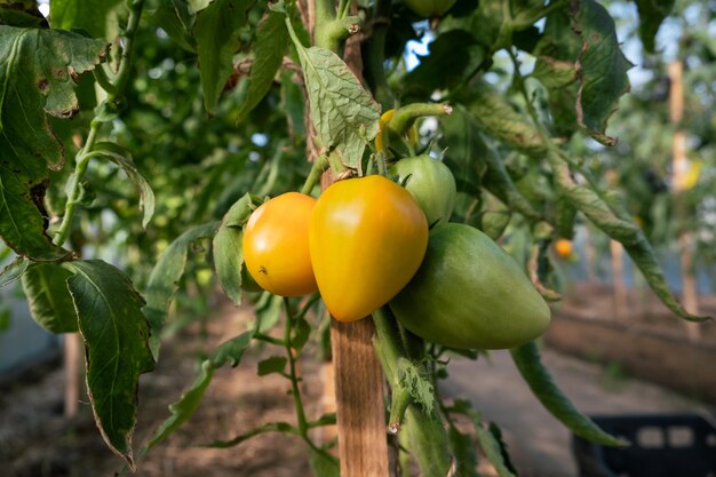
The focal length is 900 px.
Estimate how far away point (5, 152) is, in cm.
50.7
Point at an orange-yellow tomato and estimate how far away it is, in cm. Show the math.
Location: (365, 244)
Endpoints: (345, 320), (382, 177)
Size in the image = √((382 − 345)² + (320 − 177)²) = 148 px
Actual size ≈ 7.6 cm
Depth = focal length × actual size / size in the image = 900 × 7.6 / 148 = 46.2 cm
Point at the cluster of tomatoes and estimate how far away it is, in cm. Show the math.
Location: (396, 259)
Endpoints: (252, 215), (547, 307)
Size in the image = √((547 − 252)² + (307 − 215)²) = 309 px
Actual size ≈ 16.4 cm
Depth = focal length × actual size / size in the image = 900 × 16.4 / 309 = 47.8 cm
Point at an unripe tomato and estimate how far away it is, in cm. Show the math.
Location: (470, 294)
Endpoints: (415, 275), (548, 323)
Size in the image = √((548 − 415)² + (323 − 275)²) = 141 px
Actual size ≈ 7.5 cm
Depth = focal length × actual size / size in the image = 900 × 7.5 / 141 = 47.9 cm
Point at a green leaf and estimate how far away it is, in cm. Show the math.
Location: (112, 347)
Endpoints: (98, 260), (130, 468)
Size in the image = √((130 − 98)² + (468 − 260)²) = 210 px
Actual size ≈ 12.4 cm
Depth = focal length × actual size / size in the image = 900 × 12.4 / 210 = 53.1 cm
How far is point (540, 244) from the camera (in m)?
0.694
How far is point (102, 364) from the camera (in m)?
0.520
